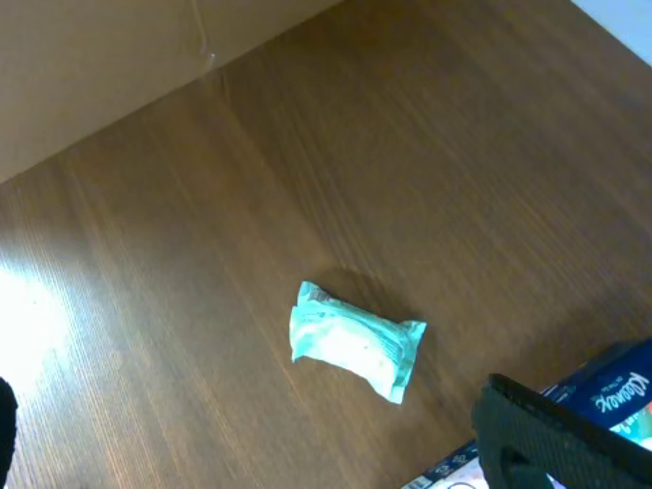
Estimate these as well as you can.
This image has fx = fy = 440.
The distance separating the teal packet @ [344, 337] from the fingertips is 307 mm.
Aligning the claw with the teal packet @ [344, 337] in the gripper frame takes 73 mm right and 172 mm down.
